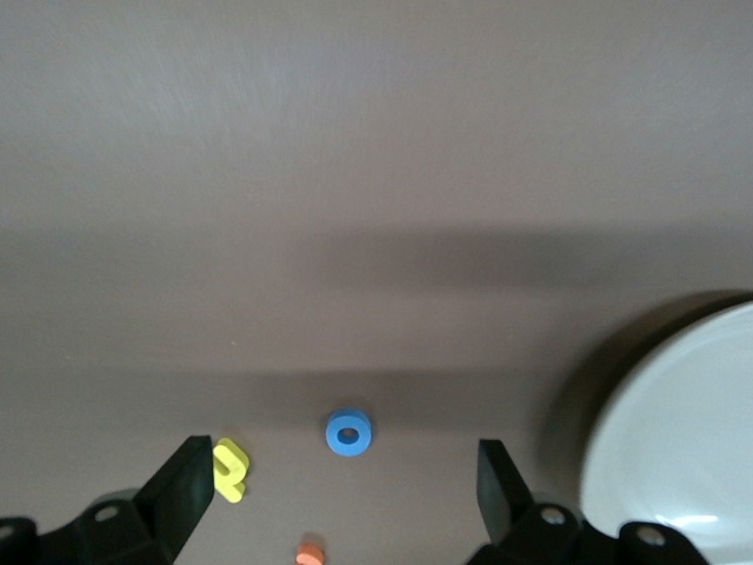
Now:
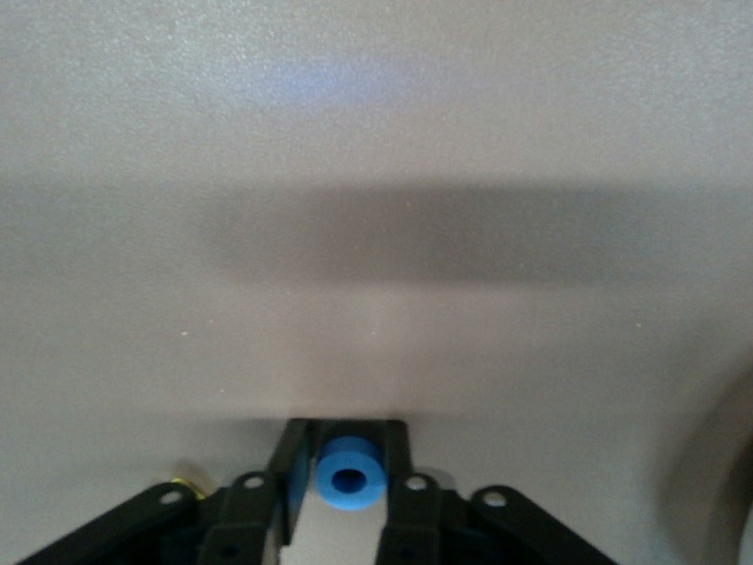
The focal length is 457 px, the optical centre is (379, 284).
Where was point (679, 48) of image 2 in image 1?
[516, 180]
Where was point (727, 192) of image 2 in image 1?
[554, 258]
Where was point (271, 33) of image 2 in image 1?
[287, 173]
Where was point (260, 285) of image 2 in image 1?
[279, 314]
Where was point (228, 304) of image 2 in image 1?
[259, 326]
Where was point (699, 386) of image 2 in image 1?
[553, 376]
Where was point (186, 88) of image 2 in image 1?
[238, 203]
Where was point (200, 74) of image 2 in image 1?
[247, 195]
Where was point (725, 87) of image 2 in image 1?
[544, 200]
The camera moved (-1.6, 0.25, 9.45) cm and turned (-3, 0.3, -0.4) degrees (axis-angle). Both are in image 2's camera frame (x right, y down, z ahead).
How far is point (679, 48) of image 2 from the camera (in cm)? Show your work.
In image 1: (516, 180)
Lens distortion: small
Without the rotation = (516, 180) rotated by (3, -0.3, 0.4) degrees = (516, 156)
Parallax in x = 516 - 679 = -163 px
Pixels from centre = 516 - 379 = 137 px
Depth = (focal length · move right - pixels from centre · move ahead) / parallax = (457 · (-1.6) - 137 · 9.45) / (-163) = (-731.2 - 1294.65) / (-163) = -2025.85 / (-163) = 12.4 cm
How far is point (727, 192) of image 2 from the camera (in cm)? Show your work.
In image 1: (554, 258)
Lens distortion: small
Without the rotation = (554, 258) rotated by (3, -0.3, 0.4) degrees = (552, 235)
Parallax in x = 552 - 727 = -175 px
Pixels from centre = 552 - 379 = 173 px
Depth = (focal length · move right - pixels from centre · move ahead) / parallax = (457 · (-1.6) - 173 · 9.45) / (-175) = (-731.2 - 1634.85) / (-175) = -2366.05 / (-175) = 13.5 cm
